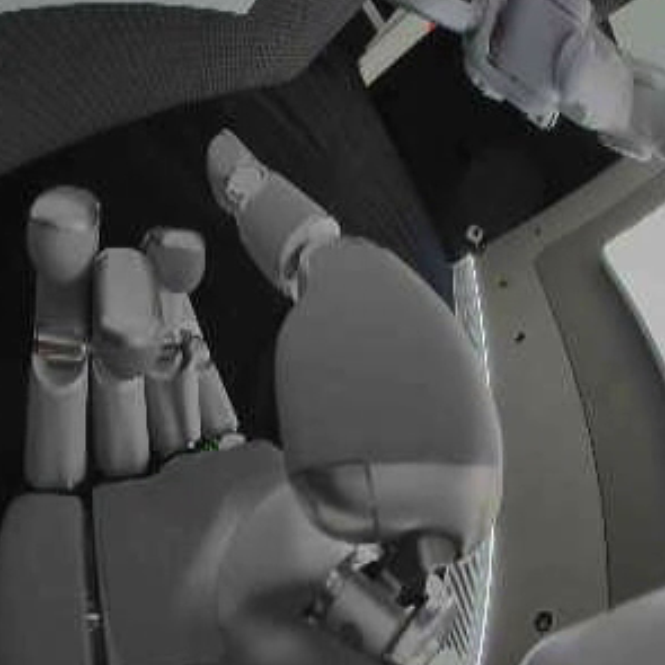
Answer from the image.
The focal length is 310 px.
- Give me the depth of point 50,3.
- Approximately 70 millimeters
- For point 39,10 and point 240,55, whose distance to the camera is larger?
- Point 240,55
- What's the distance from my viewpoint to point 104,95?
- Approximately 179 millimeters
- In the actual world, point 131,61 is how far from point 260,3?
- Approximately 170 millimeters
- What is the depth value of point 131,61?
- Approximately 174 millimeters
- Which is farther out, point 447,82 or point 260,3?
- Point 447,82
